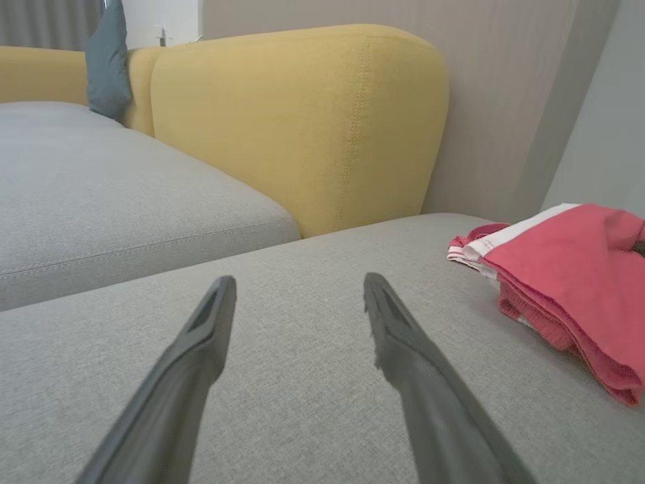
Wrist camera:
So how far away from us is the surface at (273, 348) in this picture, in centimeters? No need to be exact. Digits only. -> 23
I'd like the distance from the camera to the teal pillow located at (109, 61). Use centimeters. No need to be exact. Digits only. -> 138
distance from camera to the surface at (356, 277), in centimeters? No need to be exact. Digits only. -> 34
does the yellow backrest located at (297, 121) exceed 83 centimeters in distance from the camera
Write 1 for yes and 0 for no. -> 0
